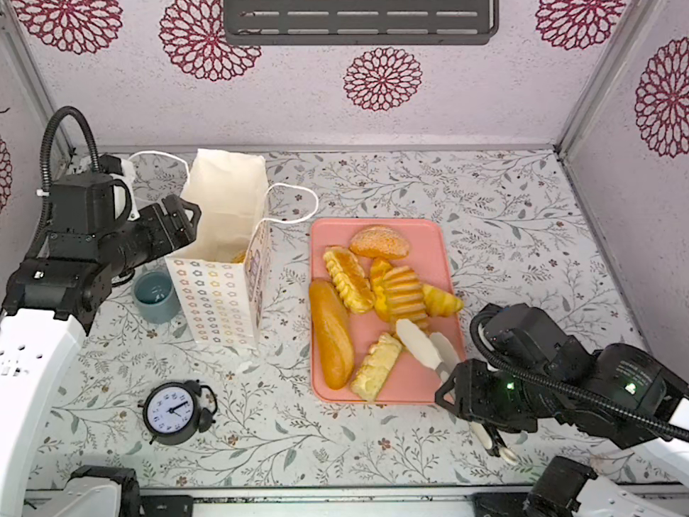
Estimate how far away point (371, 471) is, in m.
0.805
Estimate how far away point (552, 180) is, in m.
1.182
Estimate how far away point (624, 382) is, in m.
0.476
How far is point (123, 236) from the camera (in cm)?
62.6
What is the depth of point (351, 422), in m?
0.853
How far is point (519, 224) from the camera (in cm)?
110.8
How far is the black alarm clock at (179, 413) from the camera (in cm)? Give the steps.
Real span ≈ 11.0 cm
Endpoints: (144, 413), (214, 413)
Span in pixels = 214 − 144 = 70 px
Focal length ≈ 530 px
Distance = focal length × real span / span in pixels = 530 × 11.0 / 70 = 83.3 cm
